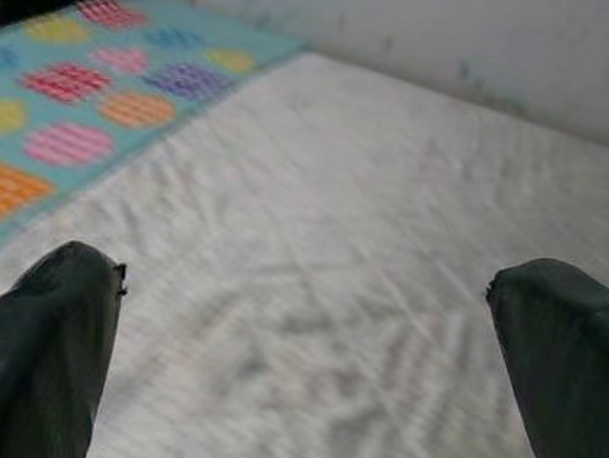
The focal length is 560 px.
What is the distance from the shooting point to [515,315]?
0.099 metres

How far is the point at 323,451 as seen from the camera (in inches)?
19.36

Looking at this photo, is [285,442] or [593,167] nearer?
[285,442]

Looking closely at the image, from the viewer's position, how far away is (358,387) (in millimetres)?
559

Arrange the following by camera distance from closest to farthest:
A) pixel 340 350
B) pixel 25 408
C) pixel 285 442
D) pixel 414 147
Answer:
1. pixel 25 408
2. pixel 285 442
3. pixel 340 350
4. pixel 414 147

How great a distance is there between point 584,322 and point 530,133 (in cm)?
121.7

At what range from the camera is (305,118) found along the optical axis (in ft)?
3.452

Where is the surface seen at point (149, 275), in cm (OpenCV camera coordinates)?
(-18.0, 5.4, 63.2)

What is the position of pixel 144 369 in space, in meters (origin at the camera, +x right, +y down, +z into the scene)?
(-0.154, 0.136, 0.524)

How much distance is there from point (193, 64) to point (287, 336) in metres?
0.743

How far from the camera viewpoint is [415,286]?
0.711 metres

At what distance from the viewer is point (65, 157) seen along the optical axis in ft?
2.625

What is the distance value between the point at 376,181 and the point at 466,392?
41.0 cm

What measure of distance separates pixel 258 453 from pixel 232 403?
0.056 m

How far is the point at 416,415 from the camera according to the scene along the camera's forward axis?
0.547m

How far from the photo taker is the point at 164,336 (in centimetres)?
56.3

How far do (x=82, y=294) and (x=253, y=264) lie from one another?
607mm

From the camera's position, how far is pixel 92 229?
681 millimetres

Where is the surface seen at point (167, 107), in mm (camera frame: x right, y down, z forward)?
(-244, -212, 982)

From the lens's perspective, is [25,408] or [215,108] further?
[215,108]

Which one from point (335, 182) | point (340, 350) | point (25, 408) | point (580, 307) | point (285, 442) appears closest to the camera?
point (25, 408)

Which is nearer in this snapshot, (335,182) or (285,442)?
(285,442)

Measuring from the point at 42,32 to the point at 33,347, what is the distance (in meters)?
1.257
